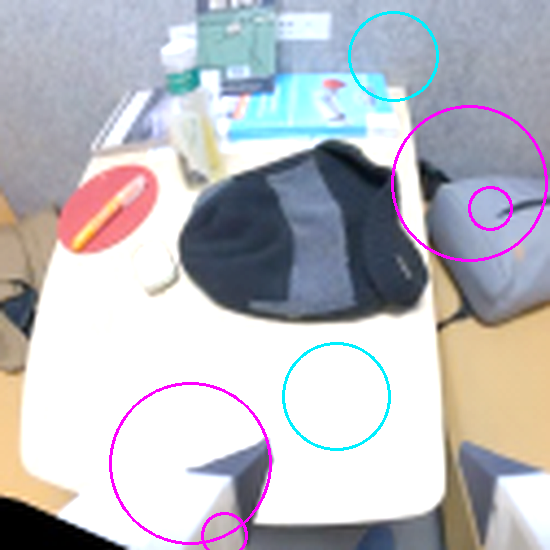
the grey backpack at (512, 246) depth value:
56.3 cm
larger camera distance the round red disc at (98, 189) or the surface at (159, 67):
the surface at (159, 67)
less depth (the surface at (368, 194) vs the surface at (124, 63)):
the surface at (368, 194)
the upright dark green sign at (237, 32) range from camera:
54.7 cm
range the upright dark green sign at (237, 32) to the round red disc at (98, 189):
33.9 cm
